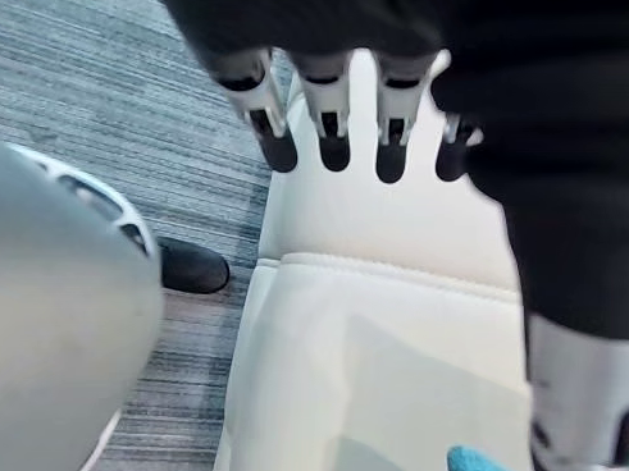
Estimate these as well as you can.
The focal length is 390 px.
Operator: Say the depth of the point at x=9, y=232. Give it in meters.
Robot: 0.144 m
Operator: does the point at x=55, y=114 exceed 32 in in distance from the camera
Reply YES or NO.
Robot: NO
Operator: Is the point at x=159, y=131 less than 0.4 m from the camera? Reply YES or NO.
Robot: NO
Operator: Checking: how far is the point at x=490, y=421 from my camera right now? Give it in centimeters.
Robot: 19.5 cm
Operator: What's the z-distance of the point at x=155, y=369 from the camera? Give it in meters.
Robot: 0.530 m
